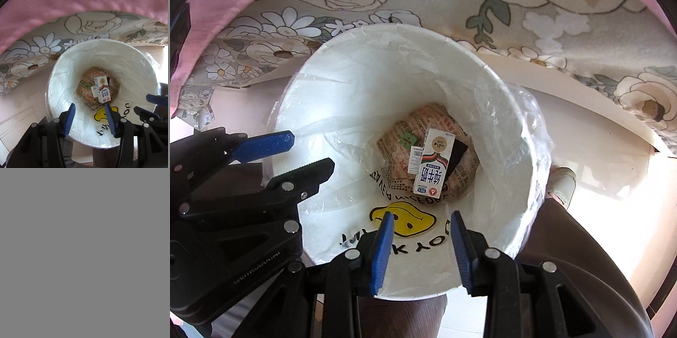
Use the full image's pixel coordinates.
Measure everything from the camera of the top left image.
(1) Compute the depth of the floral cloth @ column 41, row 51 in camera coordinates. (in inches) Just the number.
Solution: 3.9
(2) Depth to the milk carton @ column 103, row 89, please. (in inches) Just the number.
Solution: 13.7
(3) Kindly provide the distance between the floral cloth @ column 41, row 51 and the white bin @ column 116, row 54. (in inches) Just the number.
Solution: 6.3
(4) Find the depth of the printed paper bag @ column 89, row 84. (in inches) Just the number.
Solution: 15.4
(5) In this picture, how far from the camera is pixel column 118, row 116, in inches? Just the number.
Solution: 3.3
